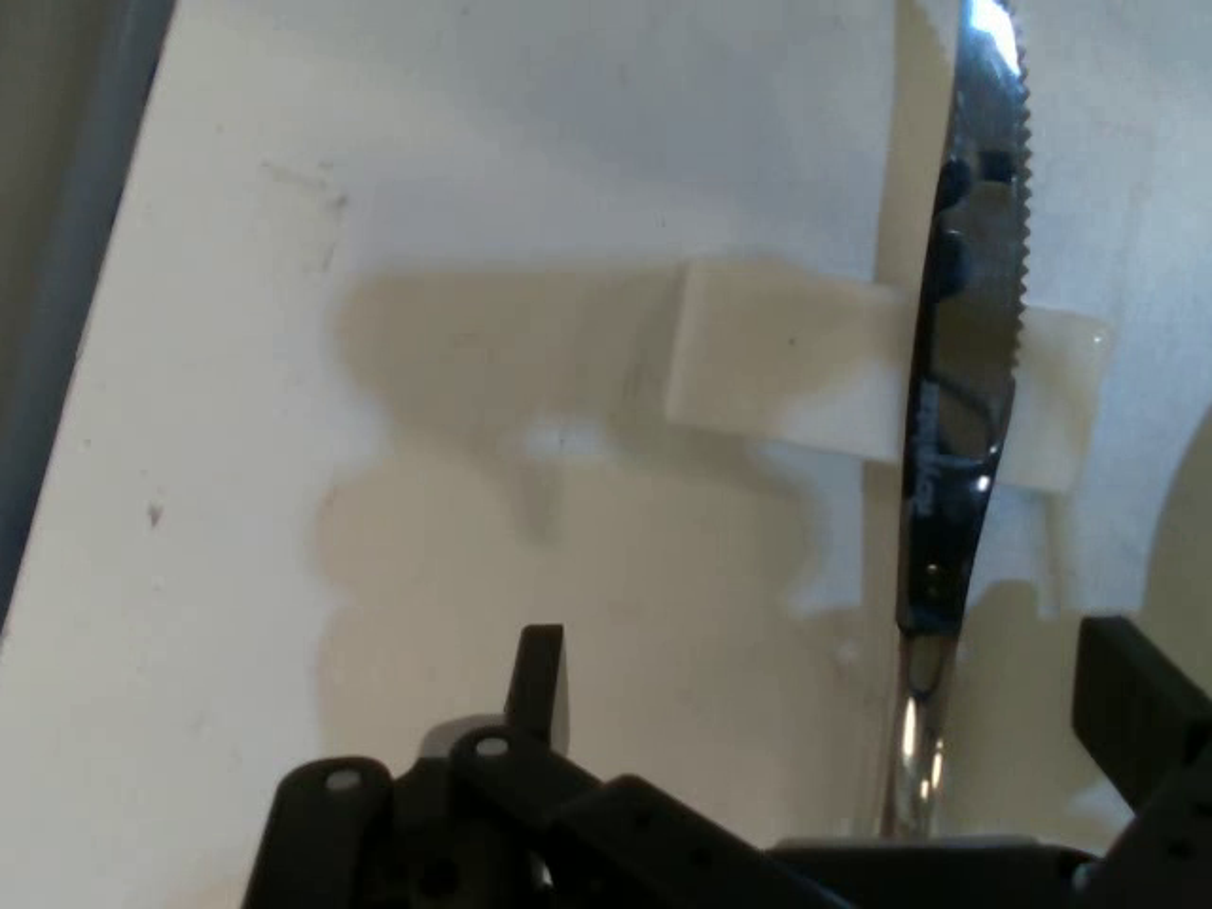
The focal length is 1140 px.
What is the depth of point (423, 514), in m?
0.241
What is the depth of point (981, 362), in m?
0.204
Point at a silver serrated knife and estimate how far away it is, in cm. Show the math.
Location: (968, 379)
Edges: (907, 413), (1008, 425)
Span in the image = sqrt((1008 - 907)^2 + (425 - 413)^2) = 102 px
Physical span: about 1.7 cm
Depth = focal length * physical span / span in the image = 1140 * 1.7 / 102 = 19.0 cm
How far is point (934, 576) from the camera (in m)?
0.211
